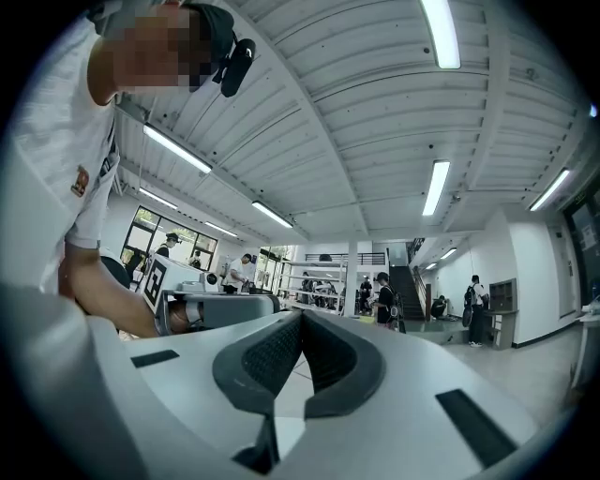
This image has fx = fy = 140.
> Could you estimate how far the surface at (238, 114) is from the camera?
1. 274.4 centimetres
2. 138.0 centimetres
2
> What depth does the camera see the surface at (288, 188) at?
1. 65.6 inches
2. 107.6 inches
2
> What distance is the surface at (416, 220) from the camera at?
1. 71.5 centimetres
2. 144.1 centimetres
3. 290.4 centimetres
3
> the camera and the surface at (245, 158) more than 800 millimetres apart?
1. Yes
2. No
1
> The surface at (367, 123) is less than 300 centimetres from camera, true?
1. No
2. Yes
2
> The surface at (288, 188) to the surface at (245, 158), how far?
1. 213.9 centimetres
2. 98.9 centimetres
2
